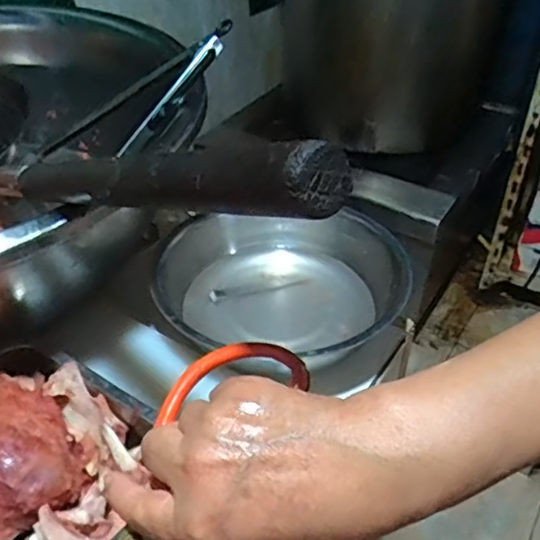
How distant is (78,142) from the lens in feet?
3.071

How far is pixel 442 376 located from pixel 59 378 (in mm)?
387

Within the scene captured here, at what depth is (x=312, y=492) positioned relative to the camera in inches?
10.11

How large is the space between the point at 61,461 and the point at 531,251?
1607mm

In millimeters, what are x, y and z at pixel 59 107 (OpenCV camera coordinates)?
(-340, -263, 959)

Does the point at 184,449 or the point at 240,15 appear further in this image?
the point at 240,15

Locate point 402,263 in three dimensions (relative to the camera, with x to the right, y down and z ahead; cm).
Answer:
(15.2, -0.7, 68.8)

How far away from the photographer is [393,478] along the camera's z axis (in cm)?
25.3

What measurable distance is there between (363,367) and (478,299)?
1.278 m

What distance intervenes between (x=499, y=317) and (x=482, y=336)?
0.440 feet

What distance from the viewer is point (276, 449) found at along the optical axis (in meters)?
0.265

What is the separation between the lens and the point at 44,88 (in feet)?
3.098

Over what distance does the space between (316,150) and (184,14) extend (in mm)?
1655

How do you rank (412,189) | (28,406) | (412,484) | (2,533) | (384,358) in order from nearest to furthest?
(412,484) → (2,533) → (28,406) → (384,358) → (412,189)

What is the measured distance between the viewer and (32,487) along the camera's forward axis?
0.448m

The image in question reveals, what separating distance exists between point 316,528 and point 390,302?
442 mm

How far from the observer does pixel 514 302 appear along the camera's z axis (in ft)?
6.176

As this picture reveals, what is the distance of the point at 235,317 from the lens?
2.314ft

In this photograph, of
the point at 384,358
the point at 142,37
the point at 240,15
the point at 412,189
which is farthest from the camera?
the point at 240,15

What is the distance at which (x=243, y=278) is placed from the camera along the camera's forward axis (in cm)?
74.5

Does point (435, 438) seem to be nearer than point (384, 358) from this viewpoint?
Yes

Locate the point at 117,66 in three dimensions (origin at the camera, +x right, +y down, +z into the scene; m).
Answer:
(-0.227, -0.303, 0.888)

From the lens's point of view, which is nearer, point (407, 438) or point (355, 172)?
point (407, 438)
